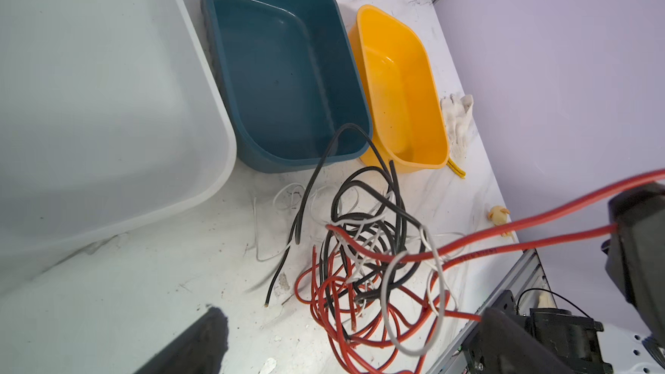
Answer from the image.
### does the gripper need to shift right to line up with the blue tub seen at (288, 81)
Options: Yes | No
No

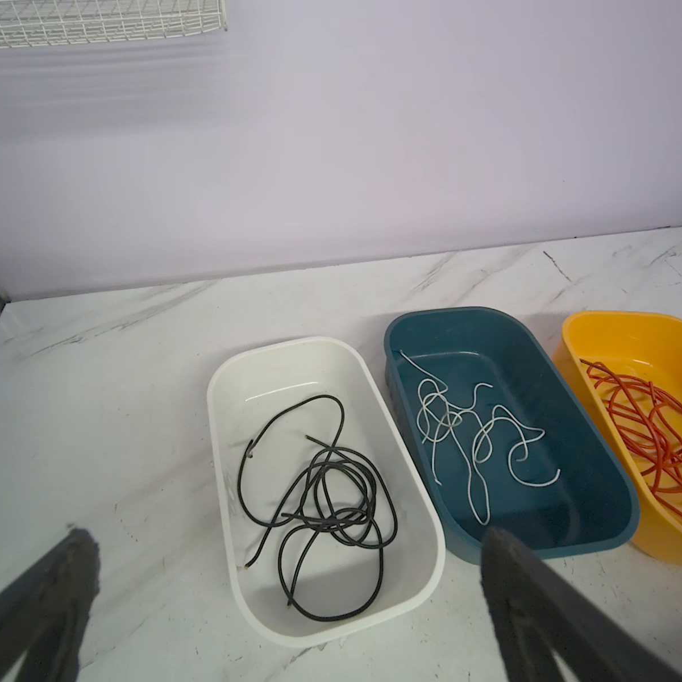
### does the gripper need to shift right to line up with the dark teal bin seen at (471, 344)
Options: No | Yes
Yes

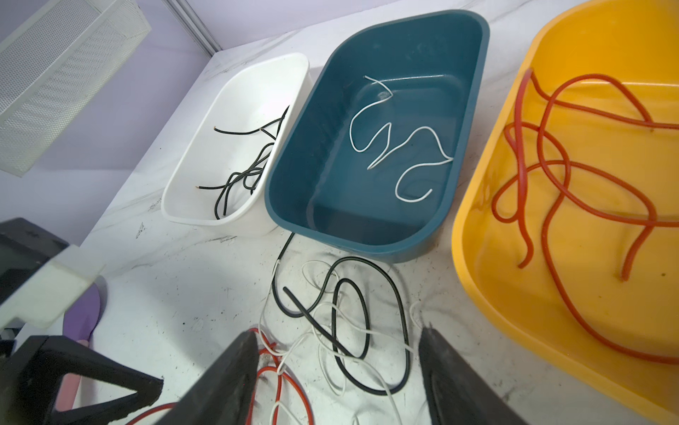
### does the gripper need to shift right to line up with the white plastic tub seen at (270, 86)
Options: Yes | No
No

